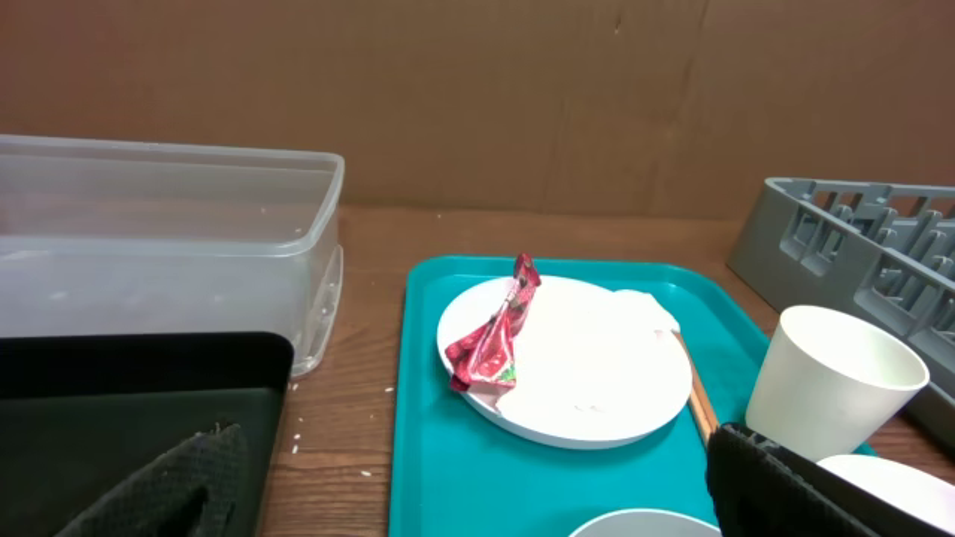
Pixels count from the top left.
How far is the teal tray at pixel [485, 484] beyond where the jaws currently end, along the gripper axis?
125 mm.
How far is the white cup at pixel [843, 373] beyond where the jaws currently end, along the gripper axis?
137 mm.
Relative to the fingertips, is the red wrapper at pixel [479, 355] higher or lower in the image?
Higher.
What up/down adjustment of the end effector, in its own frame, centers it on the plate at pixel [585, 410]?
159 mm down.
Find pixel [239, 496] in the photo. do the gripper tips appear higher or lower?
Higher.
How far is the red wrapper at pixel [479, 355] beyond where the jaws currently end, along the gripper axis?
185 mm.
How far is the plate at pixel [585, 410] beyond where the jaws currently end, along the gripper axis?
183 mm.
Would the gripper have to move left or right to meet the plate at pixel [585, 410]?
Right.
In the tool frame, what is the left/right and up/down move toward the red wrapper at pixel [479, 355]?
1 mm to the right, 115 mm down.
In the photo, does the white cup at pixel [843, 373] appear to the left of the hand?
No.
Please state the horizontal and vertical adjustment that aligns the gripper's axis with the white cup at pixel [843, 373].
197 mm to the right, 91 mm down.
